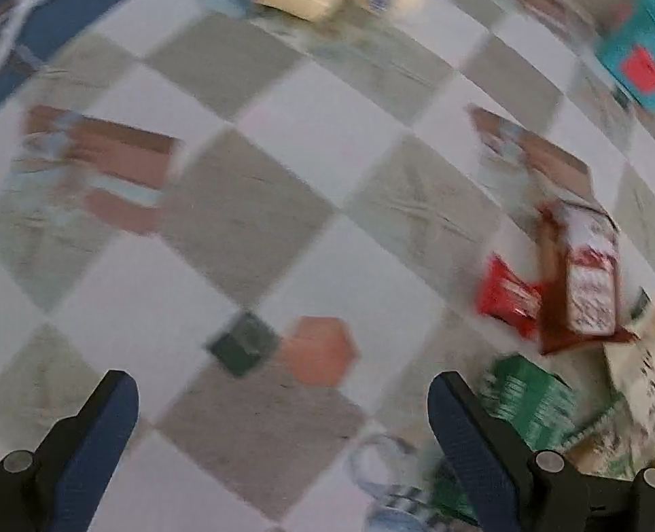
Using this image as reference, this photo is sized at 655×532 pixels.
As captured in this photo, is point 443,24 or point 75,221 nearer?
point 75,221

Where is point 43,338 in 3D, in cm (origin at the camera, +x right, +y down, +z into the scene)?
(-12.1, 3.2, 14.8)

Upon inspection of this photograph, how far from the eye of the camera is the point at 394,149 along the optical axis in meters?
0.200

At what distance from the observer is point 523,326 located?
0.183 m

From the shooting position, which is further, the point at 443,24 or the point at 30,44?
the point at 443,24

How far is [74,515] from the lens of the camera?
0.060 m

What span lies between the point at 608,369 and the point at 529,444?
0.246 feet

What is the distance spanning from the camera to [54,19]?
0.184 m

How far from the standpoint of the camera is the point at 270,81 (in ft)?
0.645

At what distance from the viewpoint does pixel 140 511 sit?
14.0 cm

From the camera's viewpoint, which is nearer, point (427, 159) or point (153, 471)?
point (153, 471)

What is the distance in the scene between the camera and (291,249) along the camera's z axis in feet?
0.585

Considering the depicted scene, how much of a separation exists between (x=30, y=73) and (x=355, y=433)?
254 millimetres

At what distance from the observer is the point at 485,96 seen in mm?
222

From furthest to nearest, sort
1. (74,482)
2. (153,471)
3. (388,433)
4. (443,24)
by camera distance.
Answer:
1. (443,24)
2. (388,433)
3. (153,471)
4. (74,482)

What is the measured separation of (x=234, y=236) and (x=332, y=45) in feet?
0.406

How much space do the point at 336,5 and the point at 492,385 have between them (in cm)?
22.6

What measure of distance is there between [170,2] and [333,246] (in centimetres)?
17.6

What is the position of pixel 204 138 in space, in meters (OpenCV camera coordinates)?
(-0.057, -0.060, 0.183)

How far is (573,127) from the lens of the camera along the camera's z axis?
233 millimetres

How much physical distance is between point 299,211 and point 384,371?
0.079 meters

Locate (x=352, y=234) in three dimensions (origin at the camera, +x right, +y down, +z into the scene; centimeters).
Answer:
(1.1, -1.4, 18.5)

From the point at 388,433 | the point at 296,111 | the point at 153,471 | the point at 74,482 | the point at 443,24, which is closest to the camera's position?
the point at 74,482
